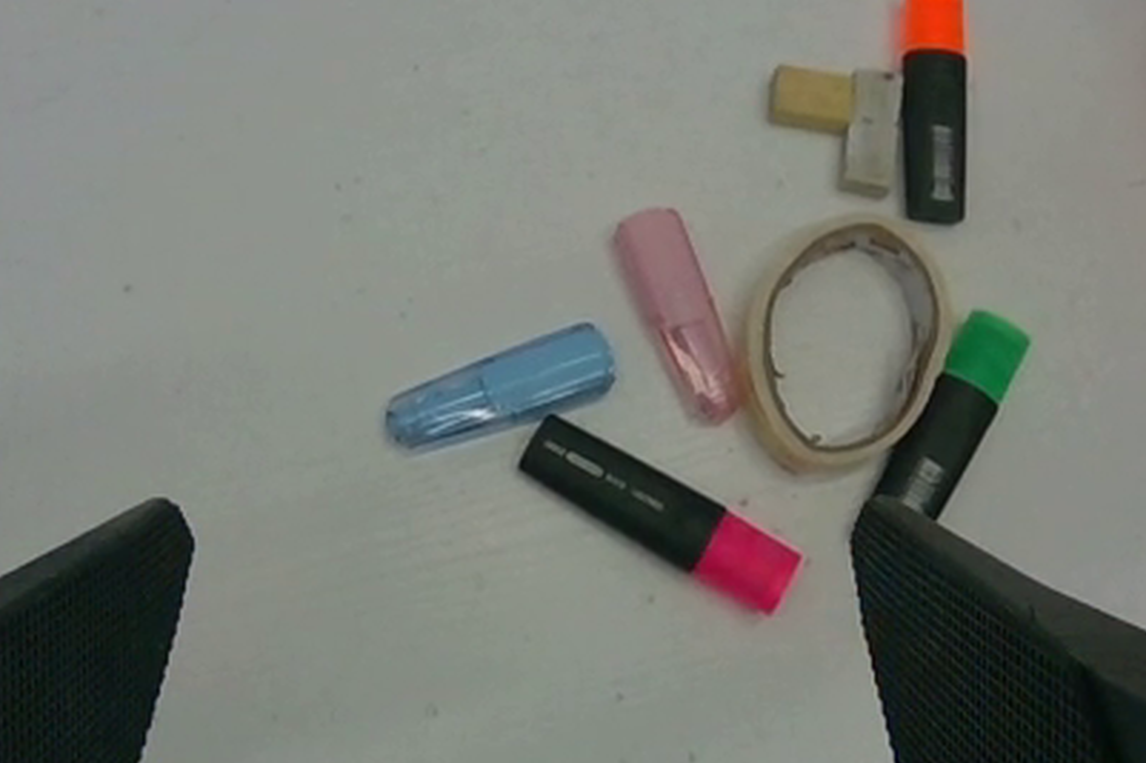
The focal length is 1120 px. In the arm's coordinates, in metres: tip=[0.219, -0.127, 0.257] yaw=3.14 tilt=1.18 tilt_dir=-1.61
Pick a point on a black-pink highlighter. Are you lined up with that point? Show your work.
Black-pink highlighter: pixel (664, 512)
Going straight down, the gripper lands at: (468, 697)
Offset right in the picture ≈ 0.066 m
Offset up in the picture ≈ 0.062 m
Picture right, in the arm's axes = (cos(yaw), sin(yaw)) = (cos(3.14), sin(3.14)) = (-1.000, 0.002)
Picture up, in the arm's axes = (-sin(yaw), cos(yaw)) = (-0.002, -1.000)
Move = offset right × picture right + offset up × picture up = 0.066 × (-1.000, 0.002) + 0.062 × (-0.002, -1.000) = (-0.066, -0.062) m
Target = tip + move = (0.219, -0.127) + (-0.066, -0.062) = (0.153, -0.189) m
Distance to move = √((-0.066)² + (-0.062)²) = 0.091 m
Lined up (within 0.02 m)? 0.091 ≥ 0.02, so no
